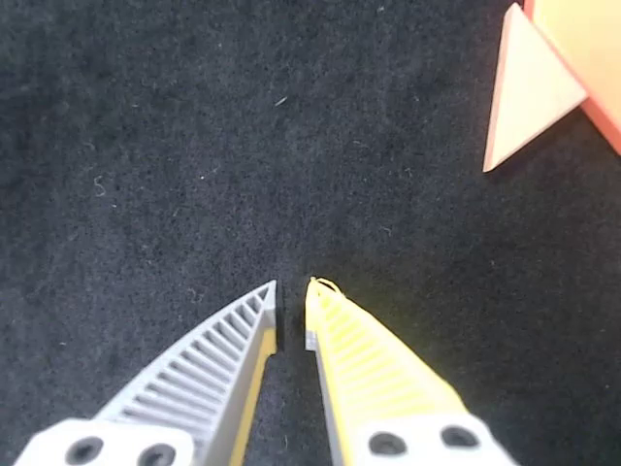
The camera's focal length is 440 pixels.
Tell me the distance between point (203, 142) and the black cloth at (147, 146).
0.018 m
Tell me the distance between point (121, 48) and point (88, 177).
0.042 m
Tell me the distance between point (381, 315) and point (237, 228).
0.052 m
